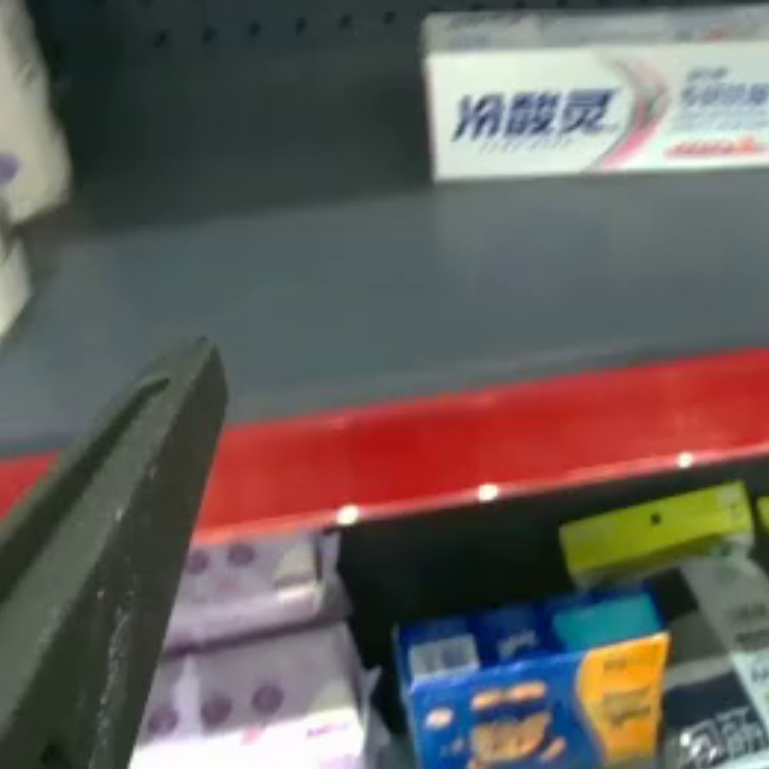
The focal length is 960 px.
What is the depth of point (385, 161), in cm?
45.7
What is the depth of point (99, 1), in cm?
52.0
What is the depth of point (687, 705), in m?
0.672
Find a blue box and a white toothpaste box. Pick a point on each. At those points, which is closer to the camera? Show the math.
Blue box: pixel (527, 678), depth ≈ 58.0 cm
White toothpaste box: pixel (699, 87), depth ≈ 41.7 cm
Comparison: 41.7 < 58.0
Answer: white toothpaste box
